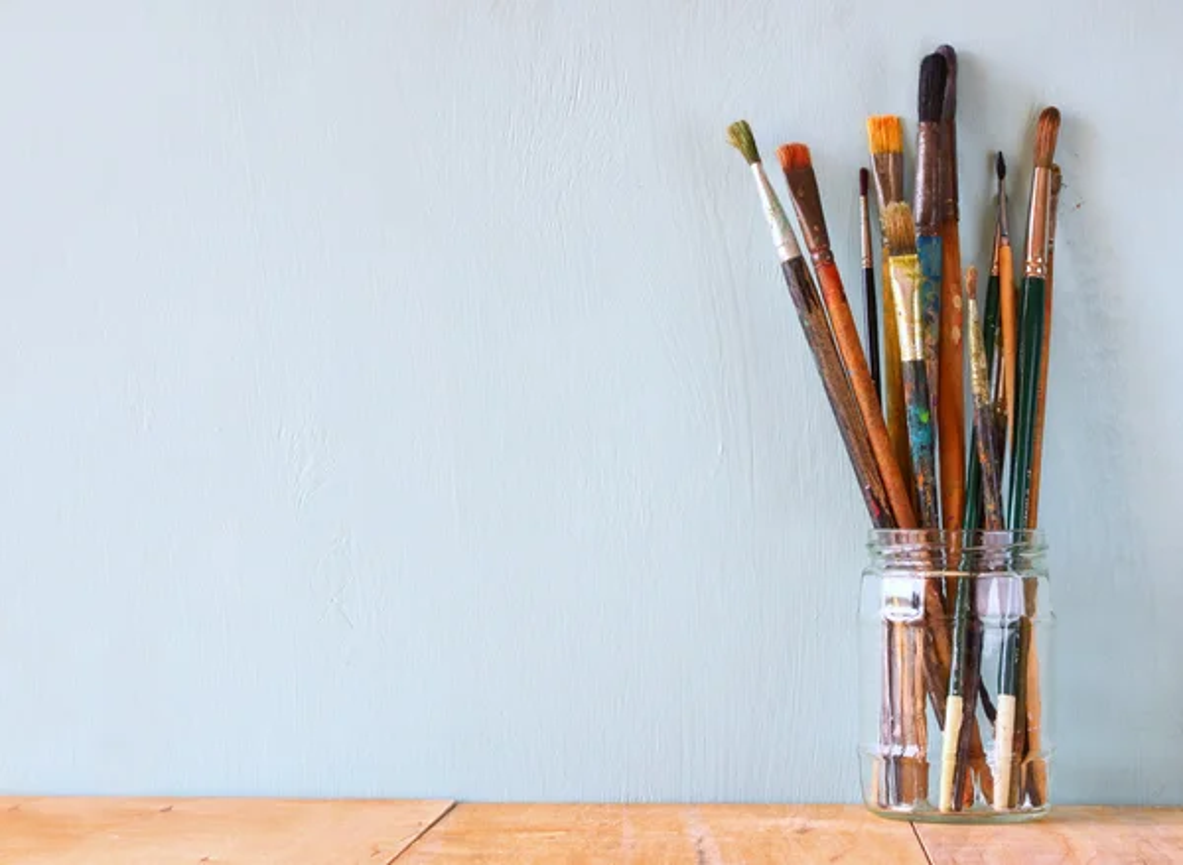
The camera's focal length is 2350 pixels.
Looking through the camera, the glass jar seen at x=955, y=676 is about 98.7 centimetres away.
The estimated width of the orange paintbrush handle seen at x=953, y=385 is 0.9 centimetres.
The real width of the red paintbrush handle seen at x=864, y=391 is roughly 0.9 centimetres.
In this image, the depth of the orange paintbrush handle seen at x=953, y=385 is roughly 103.2 centimetres.
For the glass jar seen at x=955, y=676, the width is 8.0 centimetres.
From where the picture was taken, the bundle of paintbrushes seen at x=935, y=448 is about 102.4 centimetres away.
